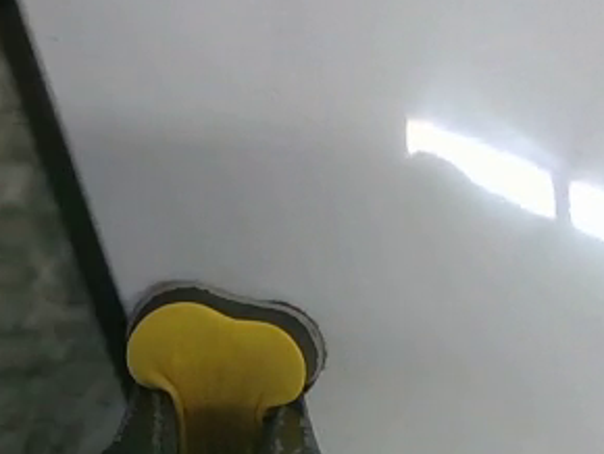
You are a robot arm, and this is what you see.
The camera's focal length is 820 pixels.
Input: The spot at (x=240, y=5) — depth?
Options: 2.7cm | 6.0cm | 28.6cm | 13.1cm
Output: 13.1cm
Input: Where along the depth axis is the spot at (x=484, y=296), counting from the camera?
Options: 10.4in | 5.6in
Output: 5.6in
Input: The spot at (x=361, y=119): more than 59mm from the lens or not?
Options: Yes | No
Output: Yes
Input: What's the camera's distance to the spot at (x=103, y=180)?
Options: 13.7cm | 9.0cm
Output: 13.7cm
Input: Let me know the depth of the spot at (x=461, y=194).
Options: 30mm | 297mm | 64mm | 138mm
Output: 138mm
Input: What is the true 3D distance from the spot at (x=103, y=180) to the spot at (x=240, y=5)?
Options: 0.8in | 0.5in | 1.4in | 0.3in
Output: 1.4in
